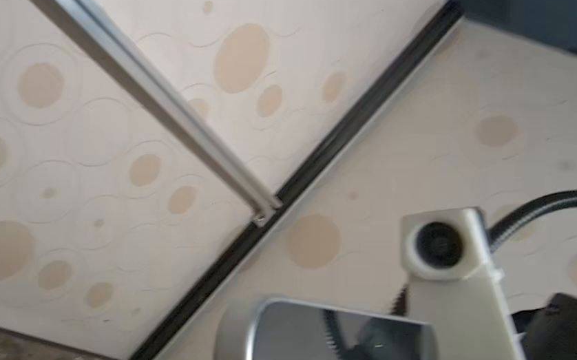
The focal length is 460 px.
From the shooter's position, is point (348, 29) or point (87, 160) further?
point (348, 29)

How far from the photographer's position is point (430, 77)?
0.994 meters

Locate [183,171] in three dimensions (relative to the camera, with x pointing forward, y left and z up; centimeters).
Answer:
(76.8, 18.0, 1.3)

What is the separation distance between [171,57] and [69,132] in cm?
17.2

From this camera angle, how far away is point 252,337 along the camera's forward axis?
88 millimetres

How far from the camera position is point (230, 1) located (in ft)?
2.153

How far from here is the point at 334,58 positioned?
0.872 meters

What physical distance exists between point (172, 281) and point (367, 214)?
0.390m

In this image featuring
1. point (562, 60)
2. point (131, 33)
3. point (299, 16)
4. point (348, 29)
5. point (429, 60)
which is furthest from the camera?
point (429, 60)

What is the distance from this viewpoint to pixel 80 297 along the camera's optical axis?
0.749 metres

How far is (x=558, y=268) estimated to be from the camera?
0.797 metres

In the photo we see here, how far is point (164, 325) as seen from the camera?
93.9 centimetres

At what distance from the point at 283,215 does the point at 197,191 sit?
21.4cm

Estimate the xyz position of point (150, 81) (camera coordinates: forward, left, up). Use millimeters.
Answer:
(595, 185, 123)

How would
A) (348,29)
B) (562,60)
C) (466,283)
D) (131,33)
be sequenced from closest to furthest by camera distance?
(466,283) → (131,33) → (348,29) → (562,60)

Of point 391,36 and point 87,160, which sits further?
point 391,36

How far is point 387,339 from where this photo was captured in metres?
0.151

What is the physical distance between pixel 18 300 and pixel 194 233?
33.6 centimetres

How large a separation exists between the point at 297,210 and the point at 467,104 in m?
0.345

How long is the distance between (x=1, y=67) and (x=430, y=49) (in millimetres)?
790

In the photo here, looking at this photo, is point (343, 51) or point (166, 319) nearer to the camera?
point (343, 51)

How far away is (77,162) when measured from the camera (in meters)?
0.616

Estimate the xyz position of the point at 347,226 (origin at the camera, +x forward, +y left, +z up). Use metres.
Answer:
(0.927, -0.098, -0.083)
